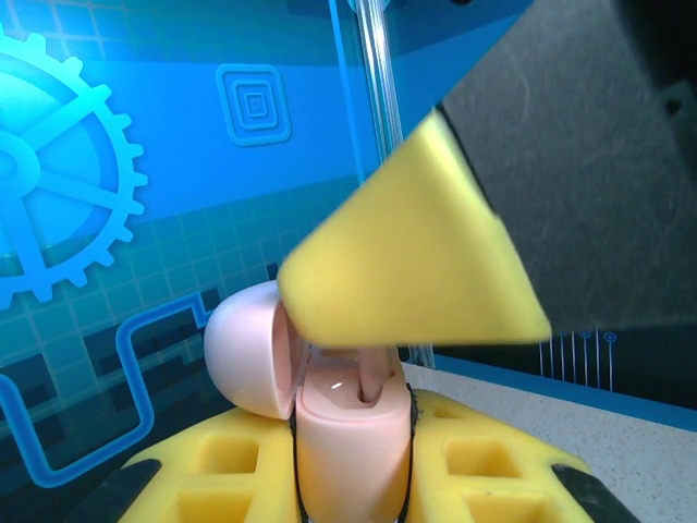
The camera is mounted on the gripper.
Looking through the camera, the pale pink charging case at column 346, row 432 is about 6.3cm away.
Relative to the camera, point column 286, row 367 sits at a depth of 7.3cm.
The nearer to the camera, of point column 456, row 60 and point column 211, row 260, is point column 211, row 260.
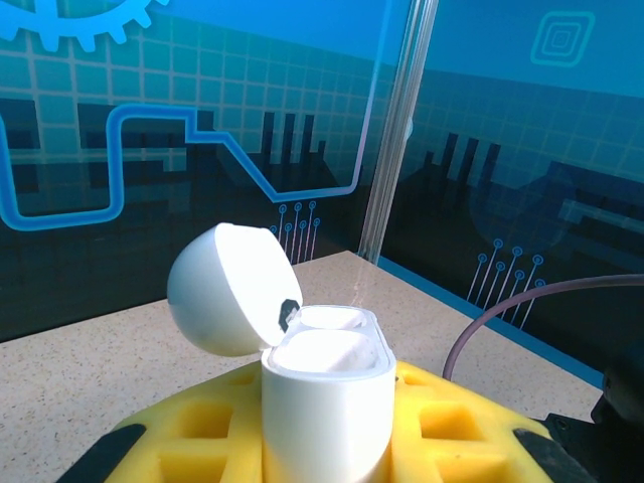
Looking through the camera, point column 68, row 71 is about 43.4cm away.
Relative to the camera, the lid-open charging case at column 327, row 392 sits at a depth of 5.2cm.
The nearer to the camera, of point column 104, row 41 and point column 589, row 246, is point column 104, row 41.
